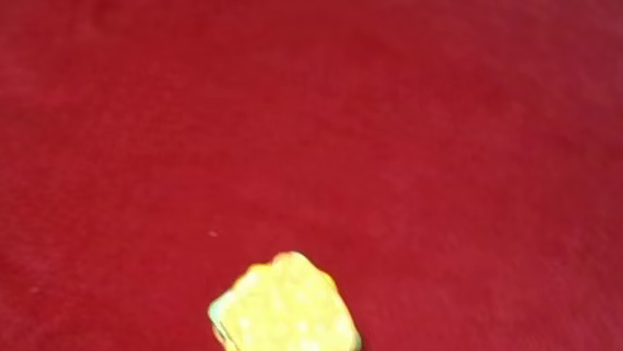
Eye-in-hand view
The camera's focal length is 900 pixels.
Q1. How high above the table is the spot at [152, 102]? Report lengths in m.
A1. About 0.000 meters.

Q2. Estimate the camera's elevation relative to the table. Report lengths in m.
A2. About 0.418 meters.

